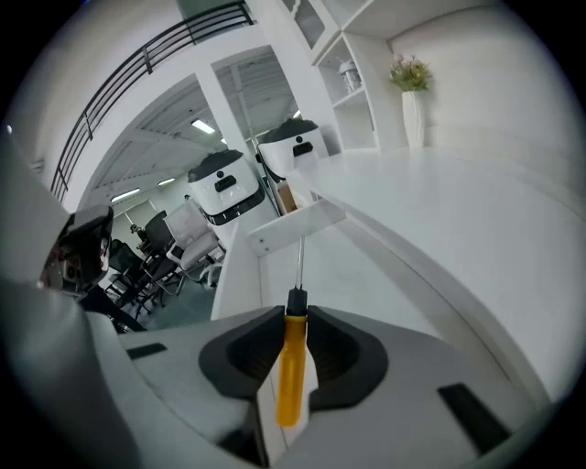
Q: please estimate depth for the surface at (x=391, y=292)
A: ~19.7 cm
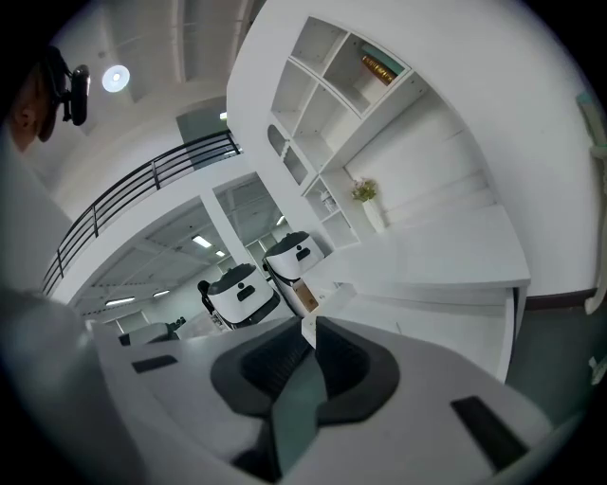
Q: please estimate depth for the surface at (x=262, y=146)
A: ~163.7 cm
